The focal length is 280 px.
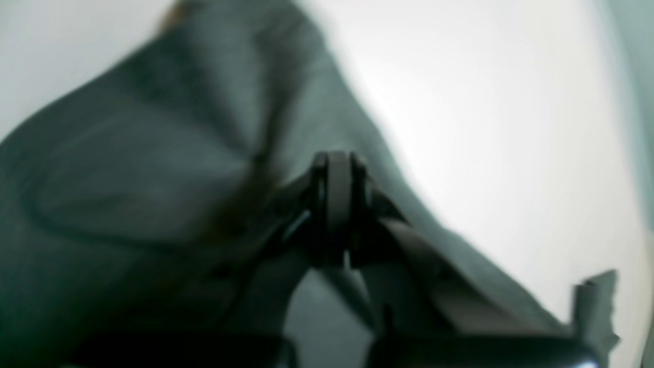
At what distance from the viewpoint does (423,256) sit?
69 mm

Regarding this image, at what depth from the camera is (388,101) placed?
0.196 m

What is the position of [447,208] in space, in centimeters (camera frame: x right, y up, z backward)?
(9.0, -1.7, -21.6)

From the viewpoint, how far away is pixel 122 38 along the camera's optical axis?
0.393ft

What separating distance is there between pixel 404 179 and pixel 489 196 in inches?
4.11

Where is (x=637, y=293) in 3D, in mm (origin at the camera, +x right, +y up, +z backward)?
(456, -159, -404)

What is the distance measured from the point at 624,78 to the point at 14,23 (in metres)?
0.621

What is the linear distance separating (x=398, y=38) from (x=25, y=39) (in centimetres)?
20.4

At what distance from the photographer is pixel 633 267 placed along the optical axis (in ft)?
1.338

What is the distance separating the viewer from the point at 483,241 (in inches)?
9.22

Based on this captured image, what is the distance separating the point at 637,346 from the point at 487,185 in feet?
1.346

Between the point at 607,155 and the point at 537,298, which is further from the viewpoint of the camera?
the point at 607,155

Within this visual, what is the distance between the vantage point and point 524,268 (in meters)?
0.265

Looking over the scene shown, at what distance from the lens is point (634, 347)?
385 mm

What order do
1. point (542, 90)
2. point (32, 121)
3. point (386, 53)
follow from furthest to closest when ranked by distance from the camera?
point (542, 90)
point (386, 53)
point (32, 121)

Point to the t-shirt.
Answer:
(154, 179)

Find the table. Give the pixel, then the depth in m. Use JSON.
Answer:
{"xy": [511, 128], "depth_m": 0.275}

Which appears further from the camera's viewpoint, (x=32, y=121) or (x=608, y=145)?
(x=608, y=145)

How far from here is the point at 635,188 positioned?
430mm
